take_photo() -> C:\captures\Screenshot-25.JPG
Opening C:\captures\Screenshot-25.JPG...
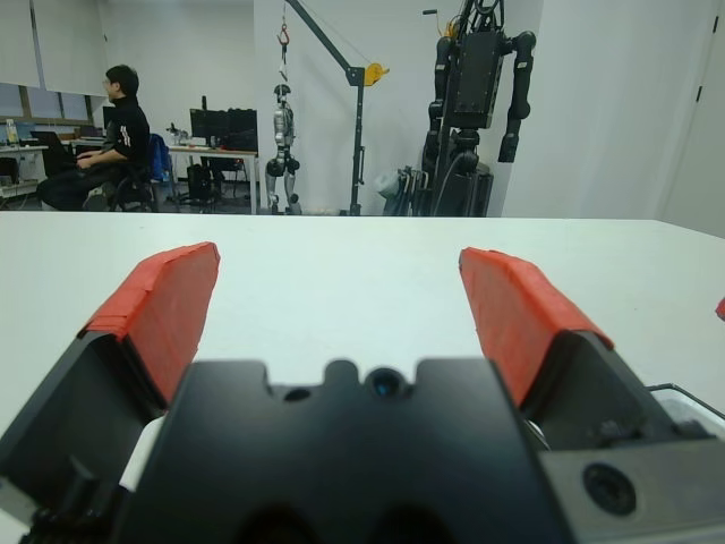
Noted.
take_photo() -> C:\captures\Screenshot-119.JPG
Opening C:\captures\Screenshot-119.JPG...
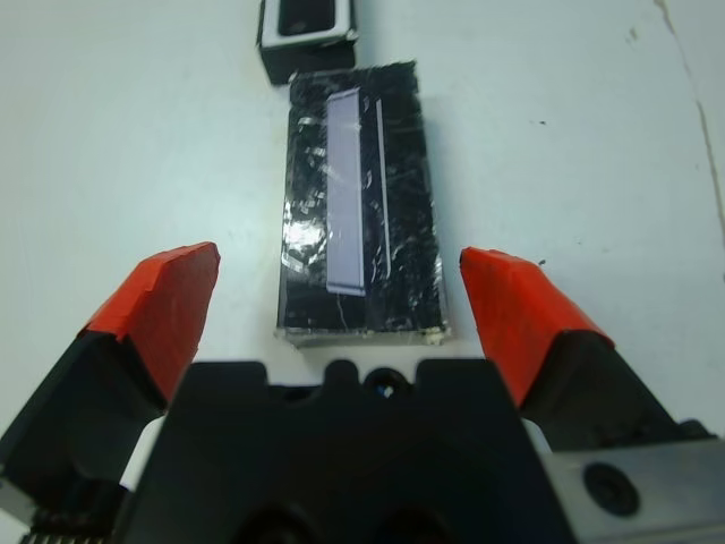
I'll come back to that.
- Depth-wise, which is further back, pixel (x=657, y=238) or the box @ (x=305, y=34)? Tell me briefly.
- The box @ (x=305, y=34) is farther.
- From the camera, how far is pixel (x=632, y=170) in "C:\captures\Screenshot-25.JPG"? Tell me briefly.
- 2.3 m from the camera.
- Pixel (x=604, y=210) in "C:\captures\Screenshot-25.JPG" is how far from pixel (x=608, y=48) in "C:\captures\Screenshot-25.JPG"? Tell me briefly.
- It comes to 1.0 m.
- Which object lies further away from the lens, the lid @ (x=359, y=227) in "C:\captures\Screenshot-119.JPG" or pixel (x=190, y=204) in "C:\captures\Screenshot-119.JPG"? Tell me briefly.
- The farther one is pixel (x=190, y=204) in "C:\captures\Screenshot-119.JPG".
